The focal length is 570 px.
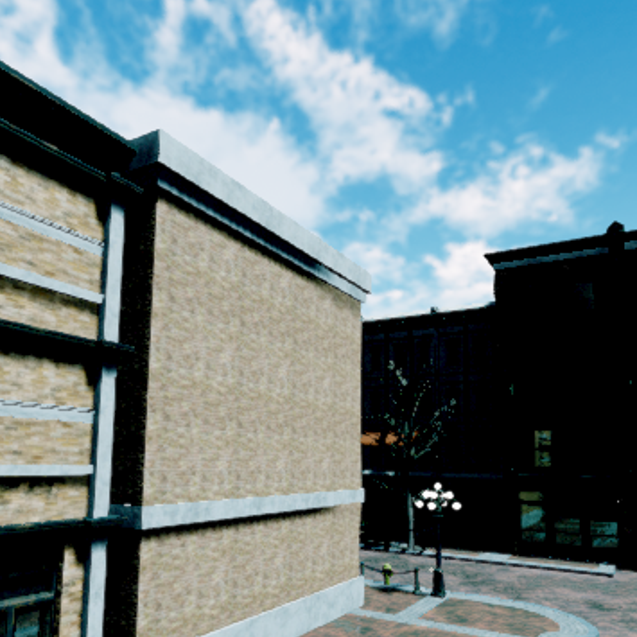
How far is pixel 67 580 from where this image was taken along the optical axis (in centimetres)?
817

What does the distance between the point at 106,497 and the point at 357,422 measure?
10.2 metres

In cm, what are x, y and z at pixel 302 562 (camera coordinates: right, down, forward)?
(-43, 635, 1413)

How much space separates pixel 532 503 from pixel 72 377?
2455 cm

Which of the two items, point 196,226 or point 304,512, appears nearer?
point 196,226

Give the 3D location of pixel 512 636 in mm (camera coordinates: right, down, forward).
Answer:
(4950, 8160, 13989)

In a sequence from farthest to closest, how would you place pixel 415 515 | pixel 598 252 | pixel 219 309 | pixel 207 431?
pixel 415 515
pixel 598 252
pixel 219 309
pixel 207 431

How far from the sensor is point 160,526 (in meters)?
9.91

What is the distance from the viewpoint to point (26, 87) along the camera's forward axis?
8526 mm

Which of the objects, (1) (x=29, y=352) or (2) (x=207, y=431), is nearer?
(1) (x=29, y=352)

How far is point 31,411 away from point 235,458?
5101mm

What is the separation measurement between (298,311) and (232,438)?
441 centimetres

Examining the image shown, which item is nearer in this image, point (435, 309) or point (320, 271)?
point (320, 271)

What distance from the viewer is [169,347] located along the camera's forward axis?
10.9m

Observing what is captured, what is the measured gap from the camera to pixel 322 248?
16.4 metres

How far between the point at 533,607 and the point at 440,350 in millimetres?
19493

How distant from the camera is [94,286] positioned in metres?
9.49

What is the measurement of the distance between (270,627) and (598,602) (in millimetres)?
12323

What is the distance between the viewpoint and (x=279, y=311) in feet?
47.7

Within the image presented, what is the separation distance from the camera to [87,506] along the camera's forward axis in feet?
28.5

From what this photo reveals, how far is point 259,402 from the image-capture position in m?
13.3

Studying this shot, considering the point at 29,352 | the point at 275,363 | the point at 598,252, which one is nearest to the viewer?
the point at 29,352

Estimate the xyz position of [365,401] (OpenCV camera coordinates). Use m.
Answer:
(2.97, 5.57, 37.21)
